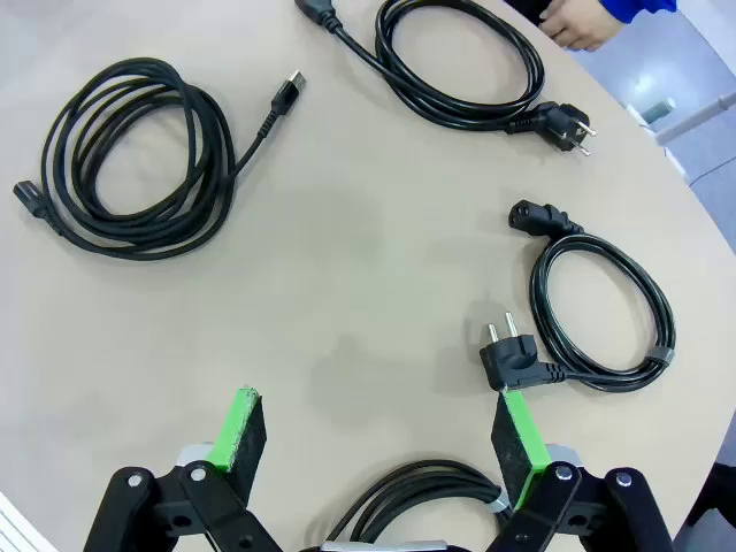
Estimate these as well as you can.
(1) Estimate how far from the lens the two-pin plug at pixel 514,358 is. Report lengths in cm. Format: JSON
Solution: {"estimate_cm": 24.1}
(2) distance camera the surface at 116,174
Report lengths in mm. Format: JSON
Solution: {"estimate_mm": 239}
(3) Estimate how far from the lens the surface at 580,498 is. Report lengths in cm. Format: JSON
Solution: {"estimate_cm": 8.3}
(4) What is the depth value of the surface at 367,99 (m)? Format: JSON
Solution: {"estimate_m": 0.275}
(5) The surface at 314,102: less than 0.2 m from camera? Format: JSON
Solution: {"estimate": false}
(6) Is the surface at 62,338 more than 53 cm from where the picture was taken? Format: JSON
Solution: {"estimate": false}
